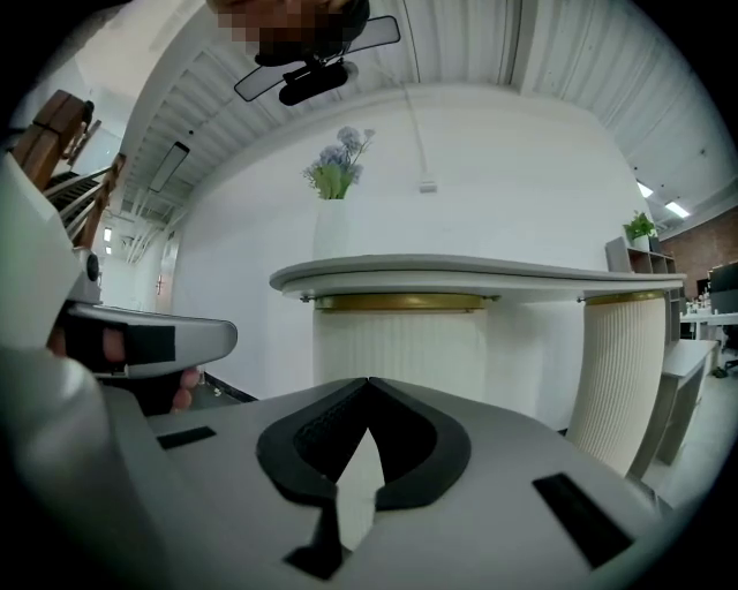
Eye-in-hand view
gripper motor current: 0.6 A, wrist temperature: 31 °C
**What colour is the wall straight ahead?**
White

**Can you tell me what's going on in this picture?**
A hand-held gripper with black jaws is in front of a rounded counter on ribbed supports in a white-walled indoor space, with a vase of flowers standing behind it.

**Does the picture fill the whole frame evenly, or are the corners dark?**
The corners are dark, as the wide, curved view fades to black there.

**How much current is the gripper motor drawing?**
The gripper motor is drawing 0.6 A.

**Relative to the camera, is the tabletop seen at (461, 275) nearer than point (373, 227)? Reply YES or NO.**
YES

